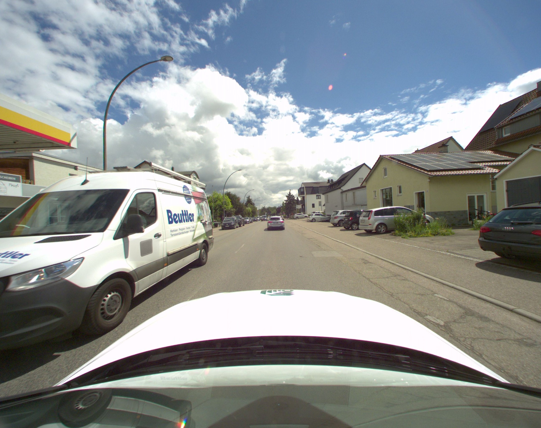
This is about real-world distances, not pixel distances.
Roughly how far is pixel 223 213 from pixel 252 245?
31.7 metres

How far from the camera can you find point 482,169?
13.9 metres

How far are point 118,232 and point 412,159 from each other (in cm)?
1978

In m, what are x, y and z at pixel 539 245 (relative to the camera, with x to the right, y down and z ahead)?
(5.35, 0.65, 4.09)

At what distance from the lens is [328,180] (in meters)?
72.0

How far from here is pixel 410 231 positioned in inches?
411

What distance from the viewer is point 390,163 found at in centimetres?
1839

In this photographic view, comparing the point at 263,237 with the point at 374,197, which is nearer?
the point at 263,237

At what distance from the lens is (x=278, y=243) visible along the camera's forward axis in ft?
34.8

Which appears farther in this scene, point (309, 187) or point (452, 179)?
point (309, 187)

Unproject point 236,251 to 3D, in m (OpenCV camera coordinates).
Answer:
(-1.57, 1.61, 8.51)

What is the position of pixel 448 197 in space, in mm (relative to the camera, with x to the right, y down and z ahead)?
(12115, -1074, 14078)

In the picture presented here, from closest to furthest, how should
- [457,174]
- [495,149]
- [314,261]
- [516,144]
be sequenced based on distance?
[314,261]
[457,174]
[516,144]
[495,149]

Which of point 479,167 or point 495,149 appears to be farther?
point 495,149

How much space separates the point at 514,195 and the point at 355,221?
7.86m

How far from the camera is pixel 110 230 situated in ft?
10.4

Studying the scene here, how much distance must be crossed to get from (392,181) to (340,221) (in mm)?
5746

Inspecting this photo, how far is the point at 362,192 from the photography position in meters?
28.2

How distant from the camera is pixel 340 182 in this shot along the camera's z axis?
51839 mm

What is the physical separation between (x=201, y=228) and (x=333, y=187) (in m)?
53.5

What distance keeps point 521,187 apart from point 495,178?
1093mm

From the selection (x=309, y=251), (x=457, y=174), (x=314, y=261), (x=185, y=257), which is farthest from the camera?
(x=457, y=174)

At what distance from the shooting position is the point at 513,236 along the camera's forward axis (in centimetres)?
455
